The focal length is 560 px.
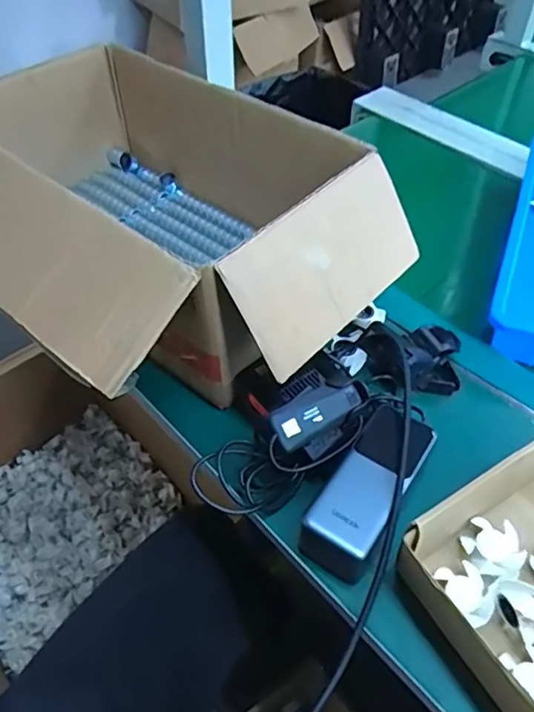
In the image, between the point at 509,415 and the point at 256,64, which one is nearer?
the point at 509,415

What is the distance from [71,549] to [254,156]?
0.789 meters

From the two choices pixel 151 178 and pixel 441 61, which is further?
pixel 441 61

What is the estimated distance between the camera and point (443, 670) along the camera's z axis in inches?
16.00

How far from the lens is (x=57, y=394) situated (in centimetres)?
110.6

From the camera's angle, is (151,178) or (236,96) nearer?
(236,96)

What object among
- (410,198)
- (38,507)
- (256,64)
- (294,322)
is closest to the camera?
(294,322)

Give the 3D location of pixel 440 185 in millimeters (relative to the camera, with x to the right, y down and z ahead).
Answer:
(405, -398, 1314)

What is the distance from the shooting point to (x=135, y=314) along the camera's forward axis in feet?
1.302

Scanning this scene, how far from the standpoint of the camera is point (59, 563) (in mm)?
1027

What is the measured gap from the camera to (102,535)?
3.461 ft

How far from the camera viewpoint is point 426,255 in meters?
1.423

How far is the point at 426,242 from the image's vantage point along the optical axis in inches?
55.15

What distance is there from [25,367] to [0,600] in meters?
0.409

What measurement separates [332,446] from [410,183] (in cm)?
102.7

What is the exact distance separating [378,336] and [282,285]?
13.2 cm

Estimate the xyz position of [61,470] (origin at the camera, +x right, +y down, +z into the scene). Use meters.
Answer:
(-0.399, 0.223, 1.098)

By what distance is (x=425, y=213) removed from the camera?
136.4 centimetres

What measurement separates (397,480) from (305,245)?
193mm

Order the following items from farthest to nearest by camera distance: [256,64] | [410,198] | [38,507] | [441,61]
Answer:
1. [441,61]
2. [256,64]
3. [410,198]
4. [38,507]

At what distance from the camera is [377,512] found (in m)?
0.408

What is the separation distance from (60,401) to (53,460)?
0.118 metres

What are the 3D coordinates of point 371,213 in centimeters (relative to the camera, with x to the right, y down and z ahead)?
(8.8, -12.0, 47.5)
